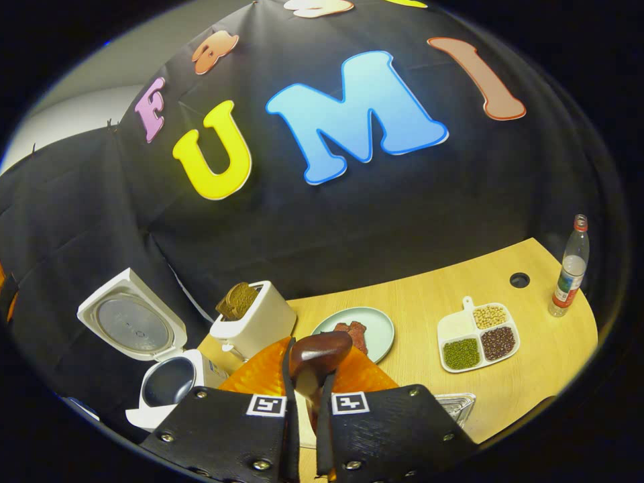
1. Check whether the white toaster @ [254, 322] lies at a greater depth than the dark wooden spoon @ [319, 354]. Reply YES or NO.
YES
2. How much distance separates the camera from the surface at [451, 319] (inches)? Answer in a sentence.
The surface at [451, 319] lies at roughly 13.2 inches from the camera.
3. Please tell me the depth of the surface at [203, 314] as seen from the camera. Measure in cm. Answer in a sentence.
The distance between the lens and the surface at [203, 314] is 93.4 centimeters.
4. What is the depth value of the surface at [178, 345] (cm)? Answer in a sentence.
Measured from the camera, the surface at [178, 345] is 34.4 centimeters away.
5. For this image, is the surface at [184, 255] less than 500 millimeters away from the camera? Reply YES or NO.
NO
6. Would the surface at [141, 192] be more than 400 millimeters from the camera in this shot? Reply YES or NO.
YES
